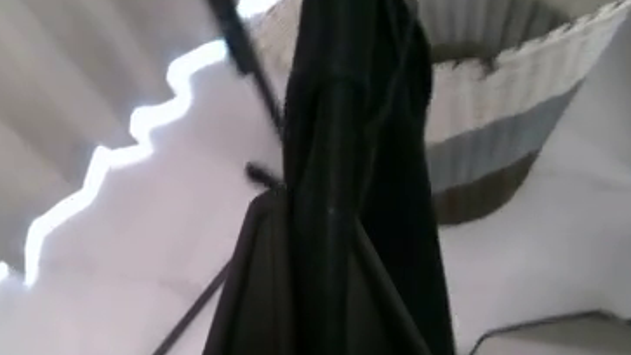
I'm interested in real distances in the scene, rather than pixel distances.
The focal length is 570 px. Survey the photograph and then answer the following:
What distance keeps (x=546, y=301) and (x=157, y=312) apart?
0.74 meters

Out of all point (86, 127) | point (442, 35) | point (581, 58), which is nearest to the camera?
point (581, 58)

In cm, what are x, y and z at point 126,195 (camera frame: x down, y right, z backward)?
(4.4, -46.2, -132.8)

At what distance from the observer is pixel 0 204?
121.5cm

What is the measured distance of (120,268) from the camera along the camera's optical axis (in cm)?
122.2

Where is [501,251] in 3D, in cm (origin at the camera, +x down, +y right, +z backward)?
(13.8, 33.6, -108.3)

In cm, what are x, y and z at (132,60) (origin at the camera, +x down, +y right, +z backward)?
(-28.4, -44.5, -134.8)

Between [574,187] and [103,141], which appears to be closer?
[574,187]

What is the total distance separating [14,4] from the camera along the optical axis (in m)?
1.07

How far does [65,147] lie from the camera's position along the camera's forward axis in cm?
128.6

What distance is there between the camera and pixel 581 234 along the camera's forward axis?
3.525 feet

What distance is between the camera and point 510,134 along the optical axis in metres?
0.91

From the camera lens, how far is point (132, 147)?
1.39 meters

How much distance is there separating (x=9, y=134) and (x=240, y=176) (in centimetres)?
51.2

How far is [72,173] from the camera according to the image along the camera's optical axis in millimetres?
1317

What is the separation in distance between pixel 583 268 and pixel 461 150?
342 mm

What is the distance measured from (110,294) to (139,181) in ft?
0.95

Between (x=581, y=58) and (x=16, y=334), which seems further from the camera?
(x=16, y=334)

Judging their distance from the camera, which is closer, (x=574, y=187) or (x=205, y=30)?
(x=574, y=187)

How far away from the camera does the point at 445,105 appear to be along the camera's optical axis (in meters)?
0.80

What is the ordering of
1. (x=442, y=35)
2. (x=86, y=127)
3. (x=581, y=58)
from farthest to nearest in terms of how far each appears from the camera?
(x=86, y=127), (x=442, y=35), (x=581, y=58)

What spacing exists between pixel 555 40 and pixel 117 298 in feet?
3.11

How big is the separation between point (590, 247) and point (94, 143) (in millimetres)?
1085
